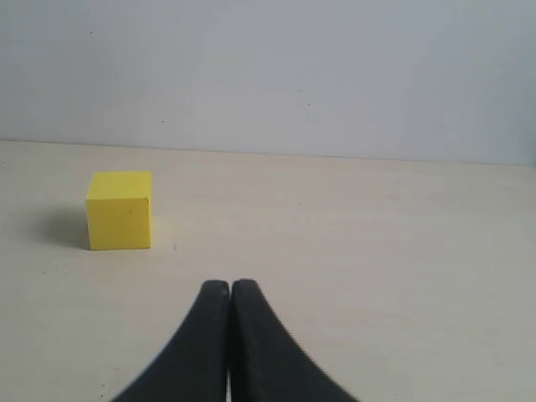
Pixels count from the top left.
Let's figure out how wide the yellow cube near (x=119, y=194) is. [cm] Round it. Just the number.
6

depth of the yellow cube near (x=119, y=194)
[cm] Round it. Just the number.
44

